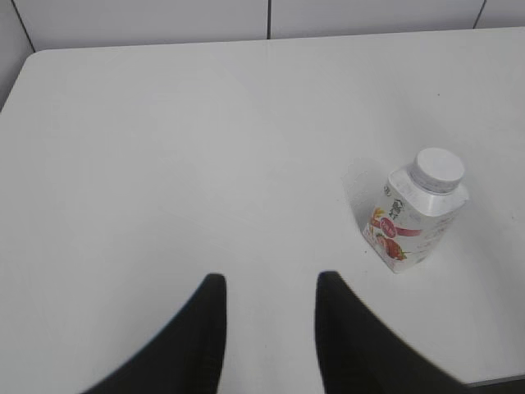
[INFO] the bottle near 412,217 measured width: 0.060 meters.
